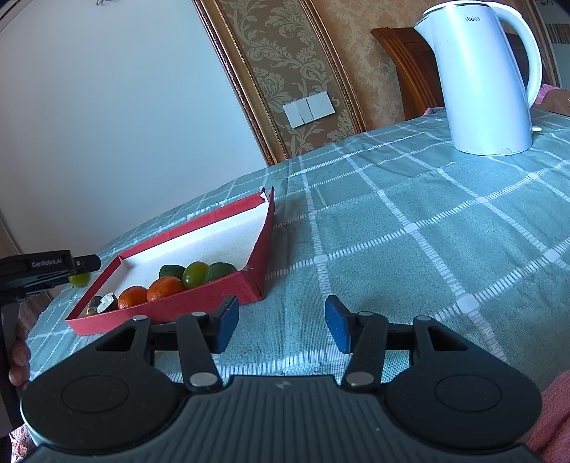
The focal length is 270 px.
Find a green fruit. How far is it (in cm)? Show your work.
Location: (218, 269)
Opposite edges: (205, 274), (232, 265)
Size in the image = sqrt((232 - 205)^2 + (274 - 265)^2) = 28 px
Physical size ≈ 2.7 cm
Depth = focal length * physical size / size in the image = 270 * 2.7 / 28 = 26.0 cm
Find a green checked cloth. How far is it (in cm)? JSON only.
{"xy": [390, 220], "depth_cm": 25.5}
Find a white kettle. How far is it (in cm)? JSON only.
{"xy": [487, 100], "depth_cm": 24.5}
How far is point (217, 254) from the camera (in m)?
0.342
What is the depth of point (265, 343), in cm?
18.2
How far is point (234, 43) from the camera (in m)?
0.716
